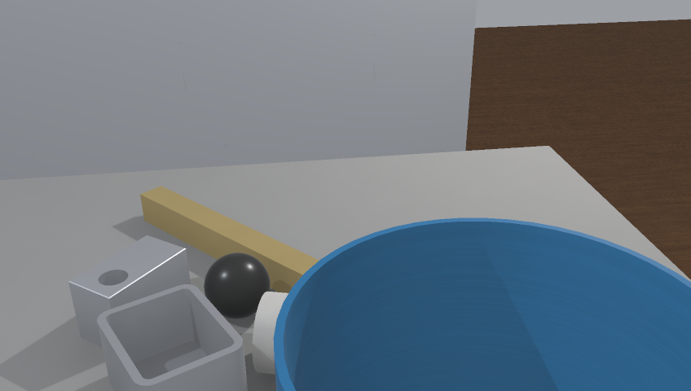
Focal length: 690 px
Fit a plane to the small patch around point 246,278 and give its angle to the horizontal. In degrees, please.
49
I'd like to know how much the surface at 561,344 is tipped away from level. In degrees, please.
90
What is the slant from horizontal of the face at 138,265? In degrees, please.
0
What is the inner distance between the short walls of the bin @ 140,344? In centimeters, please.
6
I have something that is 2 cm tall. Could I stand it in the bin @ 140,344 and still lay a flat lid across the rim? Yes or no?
Yes
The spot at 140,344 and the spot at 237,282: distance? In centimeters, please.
6
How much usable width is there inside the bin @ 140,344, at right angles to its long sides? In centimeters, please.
5
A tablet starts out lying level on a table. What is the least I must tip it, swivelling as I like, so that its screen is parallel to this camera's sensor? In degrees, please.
63
